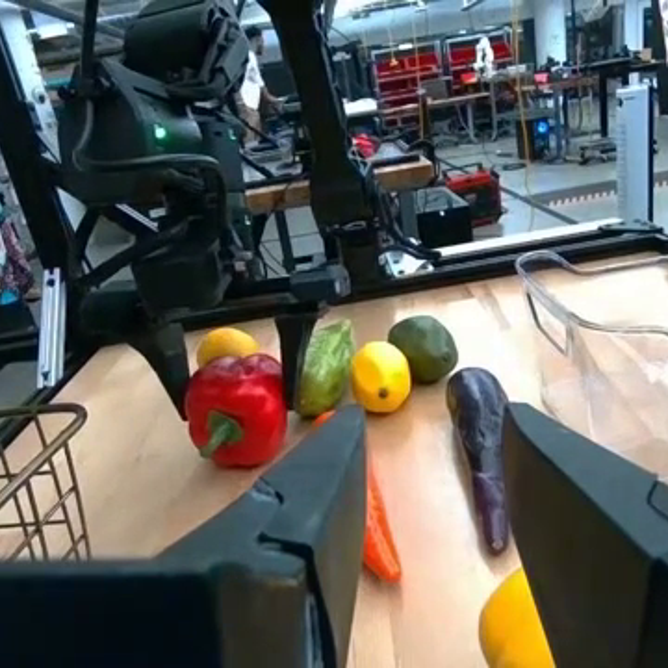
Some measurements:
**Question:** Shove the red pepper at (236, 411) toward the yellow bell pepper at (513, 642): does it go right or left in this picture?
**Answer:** Right.

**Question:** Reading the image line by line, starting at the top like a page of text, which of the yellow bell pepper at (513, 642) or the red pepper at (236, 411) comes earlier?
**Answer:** The red pepper.

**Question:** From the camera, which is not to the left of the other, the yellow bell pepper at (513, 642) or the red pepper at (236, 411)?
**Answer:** The yellow bell pepper.

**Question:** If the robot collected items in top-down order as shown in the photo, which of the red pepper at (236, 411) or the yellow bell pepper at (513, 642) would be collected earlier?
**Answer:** The red pepper.

